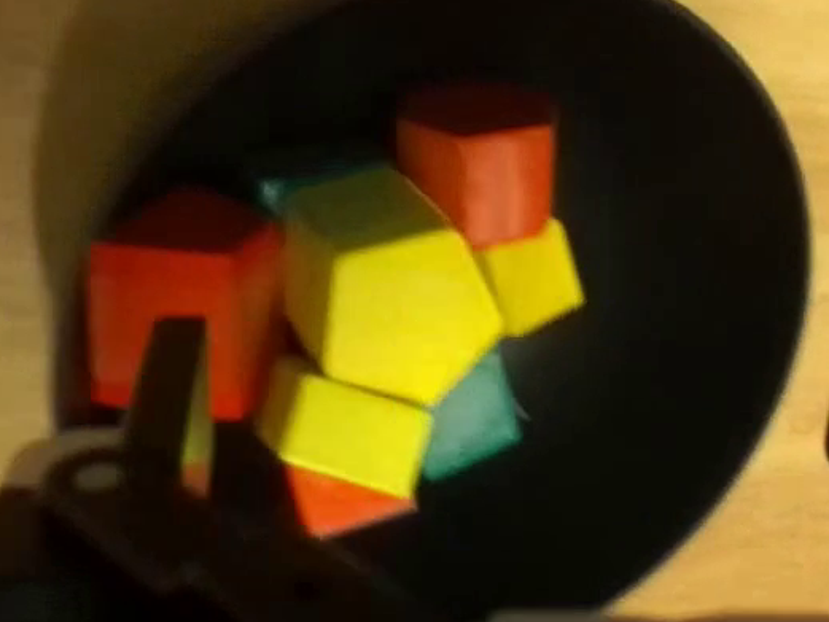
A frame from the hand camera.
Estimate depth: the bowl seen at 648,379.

Somewhere near 30.1 cm.

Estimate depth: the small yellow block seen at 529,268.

Somewhere near 26.0 cm.

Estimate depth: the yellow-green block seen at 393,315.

Somewhere near 23.1 cm.

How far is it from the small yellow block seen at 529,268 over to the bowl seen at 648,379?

Just about 6.3 cm.

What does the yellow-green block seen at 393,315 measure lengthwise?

About 5.3 cm, I think.

